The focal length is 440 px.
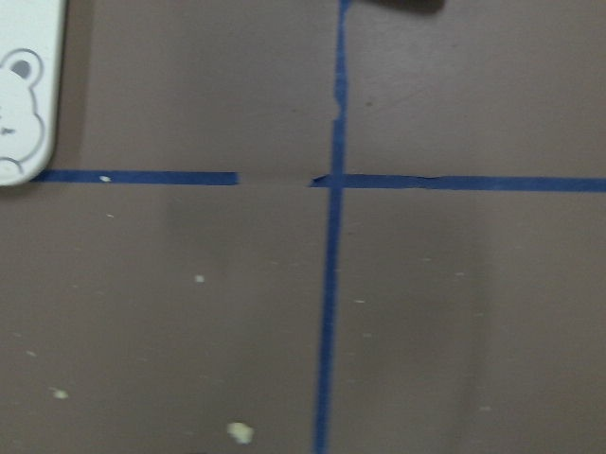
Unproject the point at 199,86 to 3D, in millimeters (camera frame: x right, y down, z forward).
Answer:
(-80, -106, 332)

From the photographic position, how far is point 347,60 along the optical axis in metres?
0.326

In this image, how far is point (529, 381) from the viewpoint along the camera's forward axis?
29.3 cm

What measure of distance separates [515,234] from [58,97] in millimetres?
356

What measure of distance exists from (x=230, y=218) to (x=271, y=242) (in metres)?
0.035

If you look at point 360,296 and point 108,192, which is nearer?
point 360,296

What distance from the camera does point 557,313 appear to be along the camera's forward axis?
11.66 inches

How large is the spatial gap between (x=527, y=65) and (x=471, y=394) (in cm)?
23.6

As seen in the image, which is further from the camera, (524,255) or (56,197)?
(56,197)

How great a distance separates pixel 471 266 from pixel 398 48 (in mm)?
167

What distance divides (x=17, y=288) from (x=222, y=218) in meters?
0.163

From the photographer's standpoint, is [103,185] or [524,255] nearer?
[524,255]

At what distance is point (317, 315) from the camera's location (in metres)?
0.309

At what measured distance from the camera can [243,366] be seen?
12.15 inches

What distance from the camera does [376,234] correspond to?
0.311 meters

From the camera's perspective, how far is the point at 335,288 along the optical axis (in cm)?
31.0

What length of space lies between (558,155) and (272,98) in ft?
0.682

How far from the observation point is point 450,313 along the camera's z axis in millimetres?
302

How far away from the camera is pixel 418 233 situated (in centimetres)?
30.9

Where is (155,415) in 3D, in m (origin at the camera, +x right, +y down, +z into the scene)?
(-0.105, 0.134, 0.308)

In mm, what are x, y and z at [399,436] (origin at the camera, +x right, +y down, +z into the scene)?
(64, 143, 296)
